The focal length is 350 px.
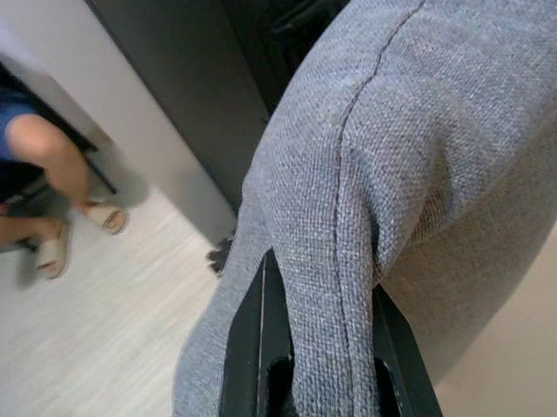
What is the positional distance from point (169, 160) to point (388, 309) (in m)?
0.81

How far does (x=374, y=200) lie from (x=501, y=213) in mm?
68

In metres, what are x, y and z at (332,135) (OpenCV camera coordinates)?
(0.011, -0.014, 0.074)

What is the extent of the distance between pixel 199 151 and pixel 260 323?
721mm

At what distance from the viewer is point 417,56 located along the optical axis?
9.1 centimetres

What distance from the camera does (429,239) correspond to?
100 mm

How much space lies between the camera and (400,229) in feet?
0.24

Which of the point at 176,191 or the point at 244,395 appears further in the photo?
the point at 176,191

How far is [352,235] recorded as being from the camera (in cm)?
6.8

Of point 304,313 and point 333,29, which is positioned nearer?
point 304,313

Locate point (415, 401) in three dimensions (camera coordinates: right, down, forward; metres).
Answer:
(0.024, 0.034, 0.061)

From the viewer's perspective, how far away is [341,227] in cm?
6.8

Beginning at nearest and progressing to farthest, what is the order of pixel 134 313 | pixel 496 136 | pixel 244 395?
pixel 244 395, pixel 496 136, pixel 134 313

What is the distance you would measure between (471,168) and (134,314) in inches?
44.29

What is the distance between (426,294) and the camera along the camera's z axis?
0.11 m

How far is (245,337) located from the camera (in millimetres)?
69

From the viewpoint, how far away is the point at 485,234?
0.11 m

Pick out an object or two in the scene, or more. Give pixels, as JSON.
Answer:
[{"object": "pale floor", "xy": [105, 330]}]
